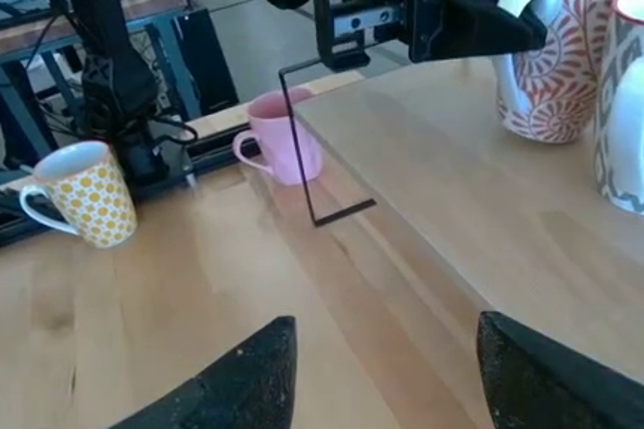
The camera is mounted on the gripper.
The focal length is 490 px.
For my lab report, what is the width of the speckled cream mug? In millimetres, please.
118 millimeters
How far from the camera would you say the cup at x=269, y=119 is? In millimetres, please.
562 millimeters
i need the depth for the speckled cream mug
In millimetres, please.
529 millimeters
